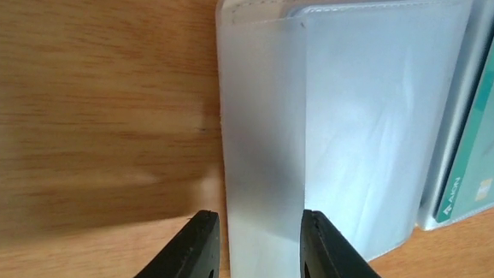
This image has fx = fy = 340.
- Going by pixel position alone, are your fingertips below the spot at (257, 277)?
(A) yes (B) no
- (B) no
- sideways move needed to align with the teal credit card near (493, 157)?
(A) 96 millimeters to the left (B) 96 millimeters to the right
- (B) 96 millimeters to the right
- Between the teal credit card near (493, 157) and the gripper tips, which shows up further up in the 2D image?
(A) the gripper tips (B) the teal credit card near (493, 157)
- (B) the teal credit card near (493, 157)
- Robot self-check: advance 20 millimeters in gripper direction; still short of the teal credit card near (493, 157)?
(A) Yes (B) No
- (A) Yes
